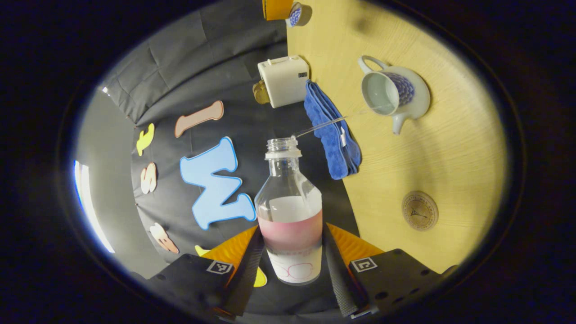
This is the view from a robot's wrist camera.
From where the picture was taken, the spot at <408, 126> is about 0.18 m away.
The distance from the camera to the wooden table at <405, 180> is 0.24 m.
The spot at <208, 197> sits 0.52 m from the camera.
From the camera's viewpoint, the closer of the spot at <313, 150> and the spot at <374, 169> is the spot at <374, 169>.
The photo places the spot at <244, 238> at a depth of 0.11 m.
Along the camera's viewing axis, the spot at <265, 258> is 0.47 m out.
